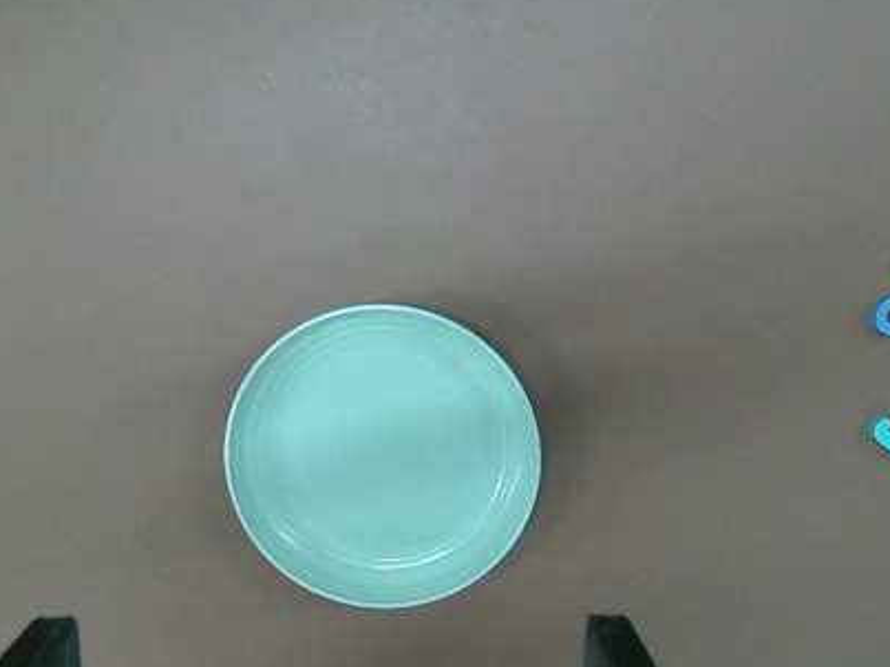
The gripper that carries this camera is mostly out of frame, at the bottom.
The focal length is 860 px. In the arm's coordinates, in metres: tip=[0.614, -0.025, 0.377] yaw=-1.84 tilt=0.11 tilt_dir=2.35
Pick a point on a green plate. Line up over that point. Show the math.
Green plate: pixel (378, 433)
Where the gripper would land: (405, 305)
Offset right in the image ≈ -0.019 m
Offset up in the image ≈ -0.086 m
Image right, in the arm's axes = (cos(yaw), sin(yaw)) = (cos(-1.84), sin(-1.84)) = (-0.266, -0.964)
Image up, in the arm's axes = (-sin(yaw), cos(yaw)) = (0.964, -0.266)
Move = offset right · image right + offset up · image up = -0.019 · (-0.266, -0.964) + (-0.086) · (0.964, -0.266) = (-0.078, 0.041) m
Target = tip + move = (0.614, -0.025) + (-0.078, 0.041) = (0.536, 0.016) m
Length of the move = √((-0.078)² + 0.041²) = 0.088 m
Lined up already (within 0.02 m)? 0.088 ≥ 0.02, so no
